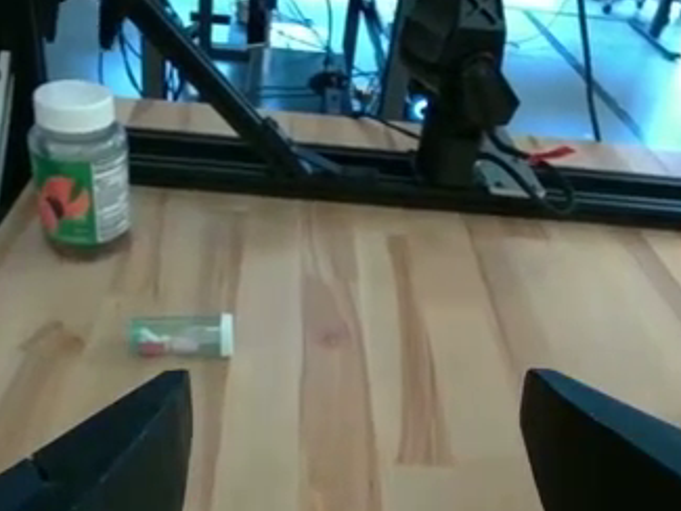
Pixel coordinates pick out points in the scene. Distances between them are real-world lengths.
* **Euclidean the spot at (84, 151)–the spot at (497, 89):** 32 cm
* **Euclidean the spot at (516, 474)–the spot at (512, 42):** 380 cm
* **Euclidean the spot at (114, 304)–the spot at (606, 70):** 370 cm
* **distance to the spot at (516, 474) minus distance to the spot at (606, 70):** -329 cm
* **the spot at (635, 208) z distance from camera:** 62 cm
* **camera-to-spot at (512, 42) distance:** 384 cm
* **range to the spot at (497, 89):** 56 cm
